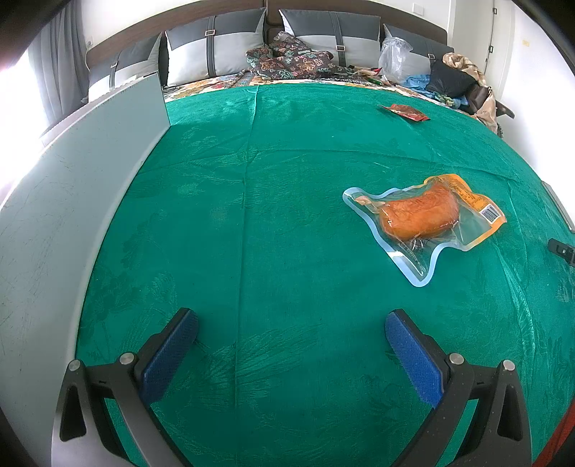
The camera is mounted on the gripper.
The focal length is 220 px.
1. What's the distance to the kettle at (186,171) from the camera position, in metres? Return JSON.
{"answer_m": null}
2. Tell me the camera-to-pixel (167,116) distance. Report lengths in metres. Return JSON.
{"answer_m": 0.261}
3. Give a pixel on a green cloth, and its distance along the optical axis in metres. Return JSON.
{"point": [288, 223], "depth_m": 0.151}
